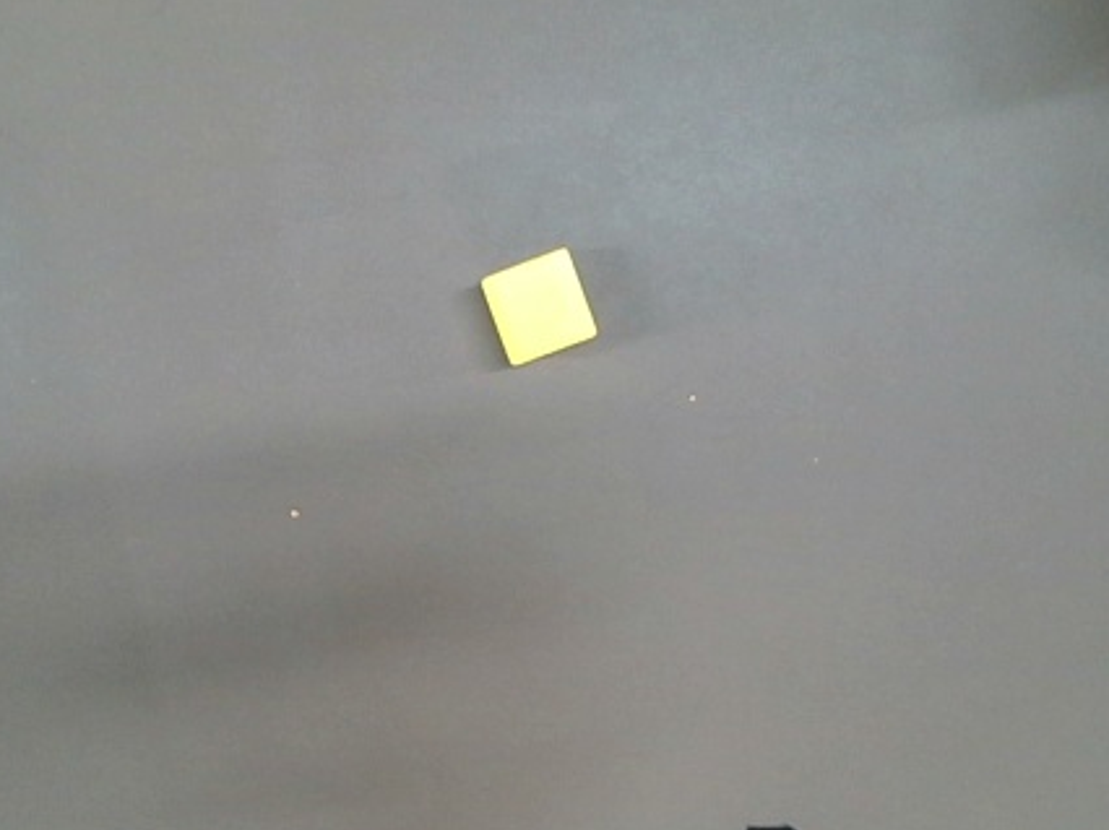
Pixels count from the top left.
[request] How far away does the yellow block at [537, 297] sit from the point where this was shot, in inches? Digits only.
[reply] 20.8
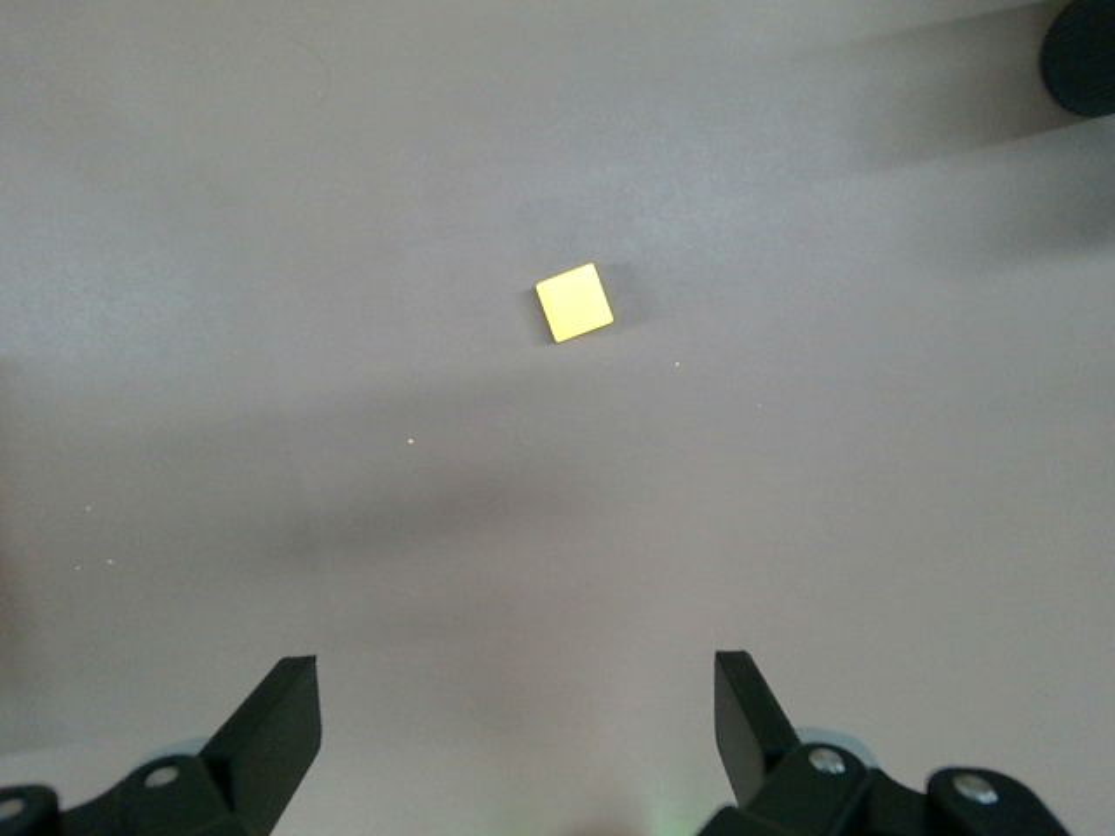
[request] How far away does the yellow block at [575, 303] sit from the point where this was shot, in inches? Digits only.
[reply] 20.8
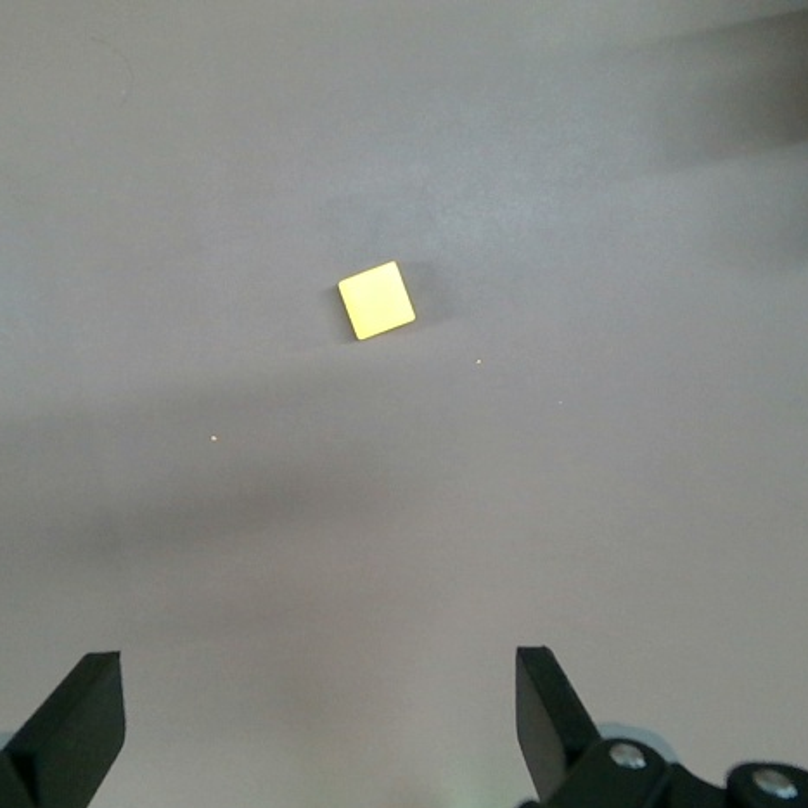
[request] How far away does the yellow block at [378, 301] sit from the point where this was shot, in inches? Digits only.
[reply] 20.8
